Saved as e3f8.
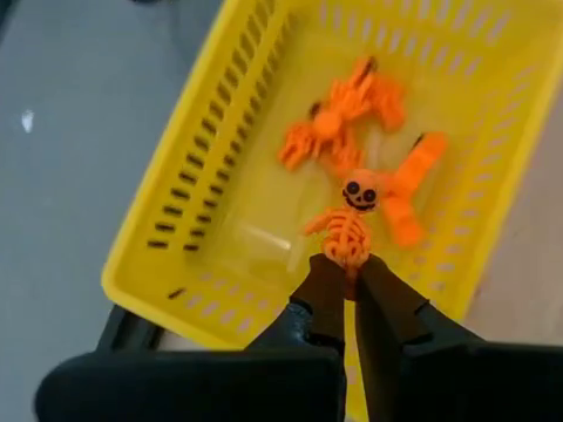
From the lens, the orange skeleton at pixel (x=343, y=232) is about 11 cm away.
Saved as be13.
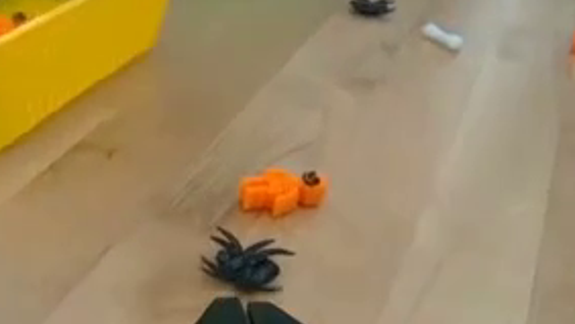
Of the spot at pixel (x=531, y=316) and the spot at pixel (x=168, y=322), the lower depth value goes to the spot at pixel (x=168, y=322).
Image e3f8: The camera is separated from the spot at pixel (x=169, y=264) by 16 cm.
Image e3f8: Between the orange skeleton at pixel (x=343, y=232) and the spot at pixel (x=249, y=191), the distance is 8 cm.
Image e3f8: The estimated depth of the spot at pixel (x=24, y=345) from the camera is 19 cm.
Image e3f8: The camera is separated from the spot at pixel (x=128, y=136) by 19 cm.
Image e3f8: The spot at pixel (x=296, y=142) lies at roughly 17 cm from the camera.
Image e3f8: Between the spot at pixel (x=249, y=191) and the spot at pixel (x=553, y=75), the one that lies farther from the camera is the spot at pixel (x=249, y=191).
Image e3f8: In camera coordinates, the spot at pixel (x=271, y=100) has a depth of 18 cm.
